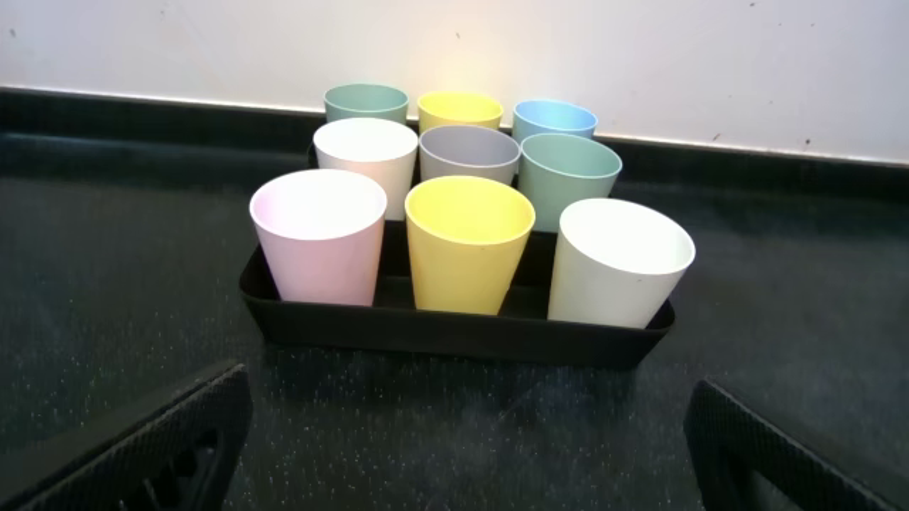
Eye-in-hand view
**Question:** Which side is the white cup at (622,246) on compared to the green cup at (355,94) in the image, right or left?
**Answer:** right

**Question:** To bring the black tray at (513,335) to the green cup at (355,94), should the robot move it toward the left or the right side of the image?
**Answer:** left

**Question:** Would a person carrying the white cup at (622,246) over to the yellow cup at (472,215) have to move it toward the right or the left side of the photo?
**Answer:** left

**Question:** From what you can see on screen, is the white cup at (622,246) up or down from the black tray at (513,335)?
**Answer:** up

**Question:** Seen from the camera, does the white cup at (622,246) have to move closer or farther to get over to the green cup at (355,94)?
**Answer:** farther

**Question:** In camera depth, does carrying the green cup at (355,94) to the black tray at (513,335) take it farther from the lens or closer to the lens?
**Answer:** closer

